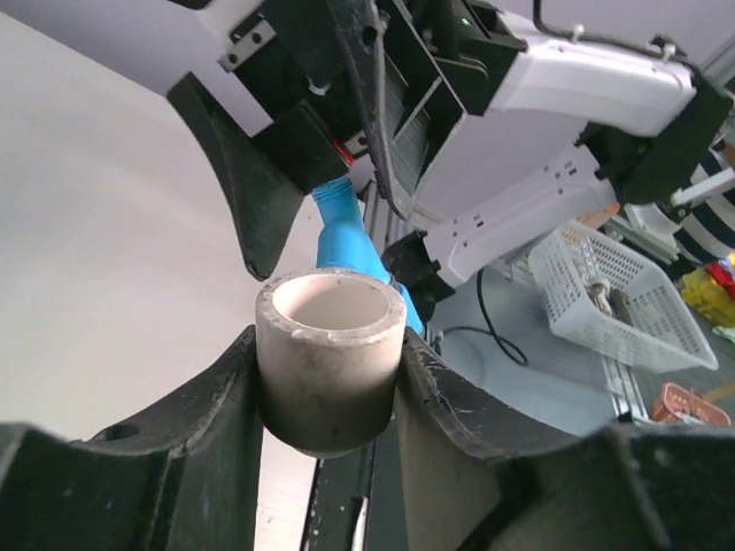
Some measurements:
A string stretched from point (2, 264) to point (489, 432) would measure 54.8 cm.
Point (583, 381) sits 85.7 cm from the camera.
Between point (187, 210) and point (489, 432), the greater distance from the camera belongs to point (187, 210).
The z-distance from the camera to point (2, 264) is 46.6 cm.
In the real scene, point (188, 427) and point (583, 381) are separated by 89.1 cm, point to point.
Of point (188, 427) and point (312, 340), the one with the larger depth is point (312, 340).
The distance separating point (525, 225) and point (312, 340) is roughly 47.2 cm.
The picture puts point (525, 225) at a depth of 53.2 cm.
